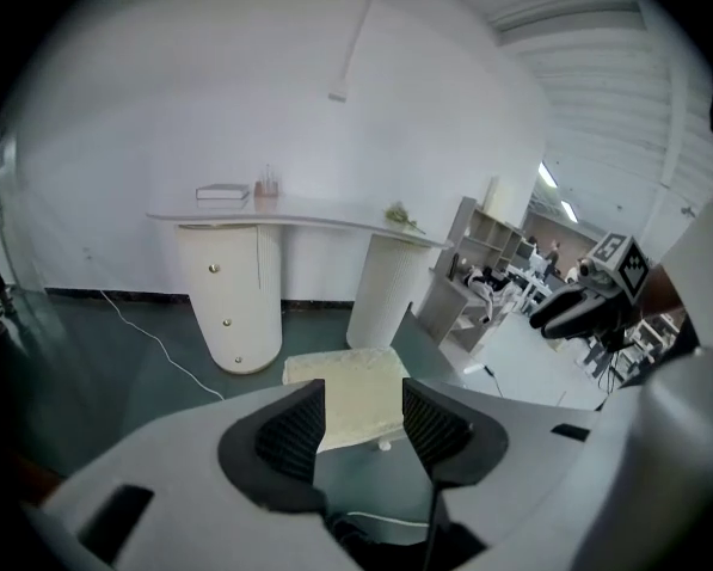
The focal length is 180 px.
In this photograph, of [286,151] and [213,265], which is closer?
[213,265]

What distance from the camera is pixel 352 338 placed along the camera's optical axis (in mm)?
1066

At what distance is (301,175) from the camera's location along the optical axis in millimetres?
898

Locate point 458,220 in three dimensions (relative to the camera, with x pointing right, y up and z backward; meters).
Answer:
(0.857, 0.564, -1.363)

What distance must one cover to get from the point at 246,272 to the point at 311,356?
0.349 meters

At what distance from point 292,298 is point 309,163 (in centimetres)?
88.7

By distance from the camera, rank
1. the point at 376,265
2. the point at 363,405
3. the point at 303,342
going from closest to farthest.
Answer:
the point at 363,405
the point at 376,265
the point at 303,342

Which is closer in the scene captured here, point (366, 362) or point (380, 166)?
point (366, 362)

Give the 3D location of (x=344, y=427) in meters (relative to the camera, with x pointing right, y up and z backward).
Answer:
(-0.032, -0.338, -0.362)

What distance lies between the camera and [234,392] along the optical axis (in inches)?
27.39

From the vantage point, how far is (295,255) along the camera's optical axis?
1128 mm

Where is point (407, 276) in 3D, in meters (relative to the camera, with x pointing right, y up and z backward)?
(0.227, 0.041, -0.777)

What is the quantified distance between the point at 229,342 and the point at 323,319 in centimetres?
71.1

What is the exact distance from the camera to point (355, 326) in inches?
40.33

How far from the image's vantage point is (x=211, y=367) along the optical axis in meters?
0.756

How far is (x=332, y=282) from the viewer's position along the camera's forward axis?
4.321 feet

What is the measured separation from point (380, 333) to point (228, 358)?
0.767 metres

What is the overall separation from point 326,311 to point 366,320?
20.59 inches

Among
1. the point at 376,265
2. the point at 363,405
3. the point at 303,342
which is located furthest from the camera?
the point at 303,342

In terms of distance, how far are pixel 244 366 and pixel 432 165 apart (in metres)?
1.656

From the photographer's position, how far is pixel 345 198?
3.410ft

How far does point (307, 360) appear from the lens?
499 mm
